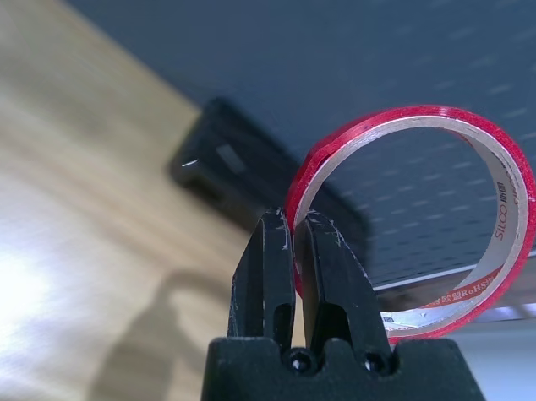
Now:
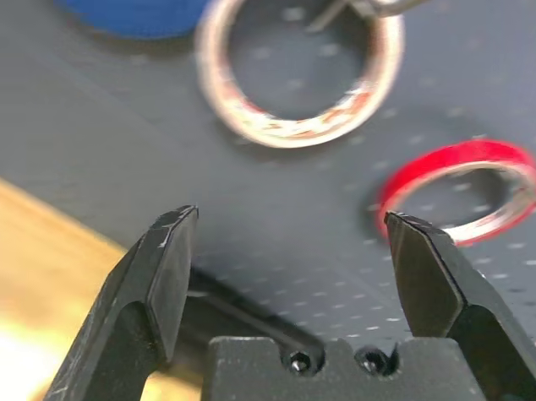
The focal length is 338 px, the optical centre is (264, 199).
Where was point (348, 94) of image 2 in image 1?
out of view
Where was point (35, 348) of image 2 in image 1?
[95, 151]
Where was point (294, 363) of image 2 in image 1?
on the gripper
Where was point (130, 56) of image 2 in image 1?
out of view
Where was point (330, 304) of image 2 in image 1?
[384, 161]
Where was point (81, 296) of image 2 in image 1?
[135, 118]
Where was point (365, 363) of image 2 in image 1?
on the gripper
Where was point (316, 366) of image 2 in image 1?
on the gripper
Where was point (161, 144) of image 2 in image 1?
out of view
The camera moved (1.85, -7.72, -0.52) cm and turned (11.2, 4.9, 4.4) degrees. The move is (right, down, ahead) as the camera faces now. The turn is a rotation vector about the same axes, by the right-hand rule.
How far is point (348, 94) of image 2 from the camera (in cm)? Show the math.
Match in image 1: out of view, so can't triangulate
Depth by eye ≈ 18.3 cm
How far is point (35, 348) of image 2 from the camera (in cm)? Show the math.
Match in image 1: (95, 151)
Lens distortion: small
With the camera's turn undone = (95, 151) rotated by (-11.2, -4.9, -4.4) degrees = (57, 231)
Parallax in y = 231 − 348 = -117 px
Pixels from centre = 231 − 199 = 32 px
Depth = (focal length × move down − pixels from centre × move ahead) ÷ parallax = (338 × (-7.72) − 32 × (-0.52)) ÷ (-117) = (-2609.36 − (-16.64)) ÷ (-117) = -2592.72 ÷ (-117) = 22.2 cm
